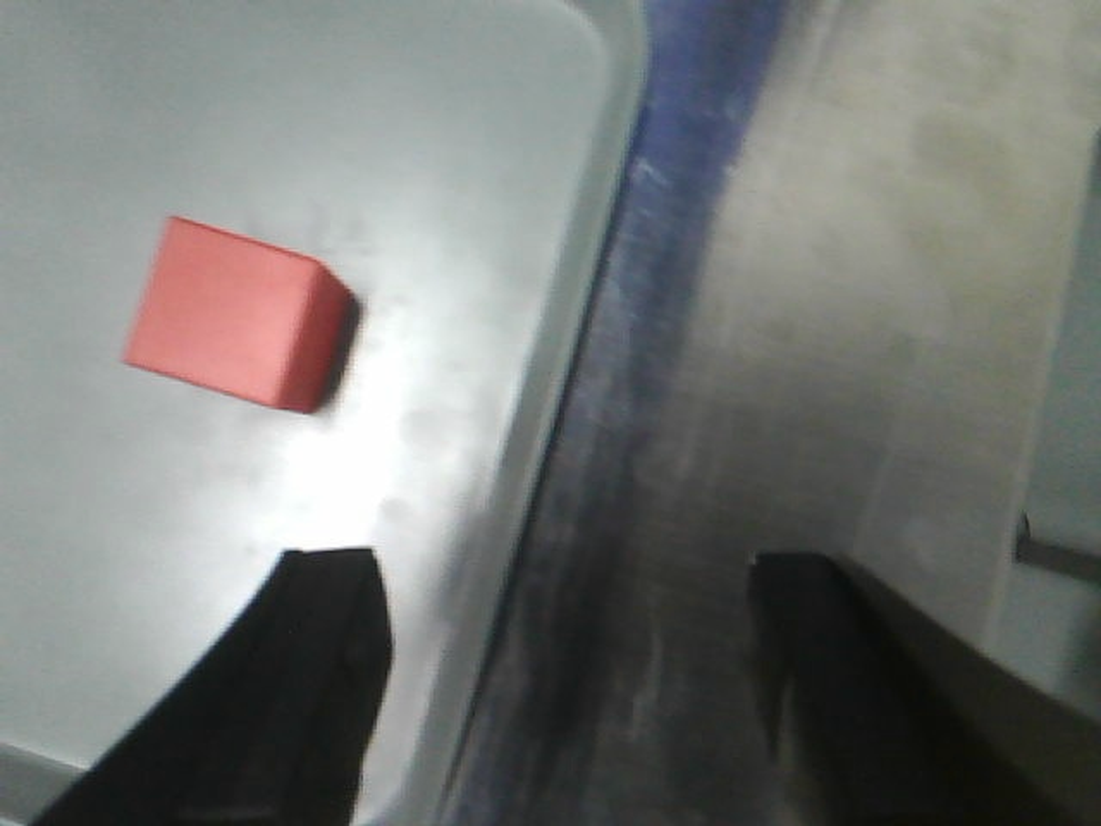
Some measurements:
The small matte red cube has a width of 4 centimetres.
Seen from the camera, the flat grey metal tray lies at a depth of 24 centimetres.
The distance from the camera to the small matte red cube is 19 centimetres.
